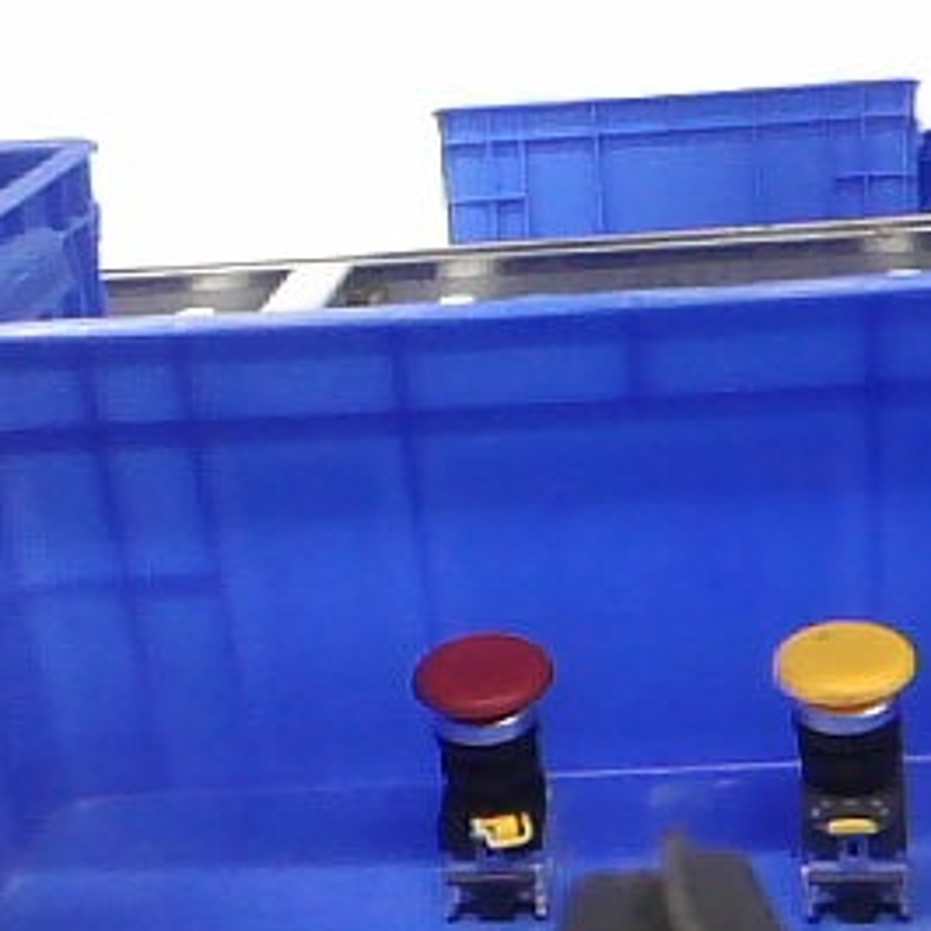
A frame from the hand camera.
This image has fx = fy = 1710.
Query: Which appears later when sweeping across the photo from left to right, the red button at 474,680 or the yellow button at 845,663?
Result: the yellow button
Query: Suppose the robot wants the blue box at 15,236 dead centre in its view. Should it rotate the camera left or right?
Result: left
Query: Imagine showing someone this image flipped left-to-right; which object would they see farther right, the yellow button at 845,663 or the red button at 474,680?
Result: the red button
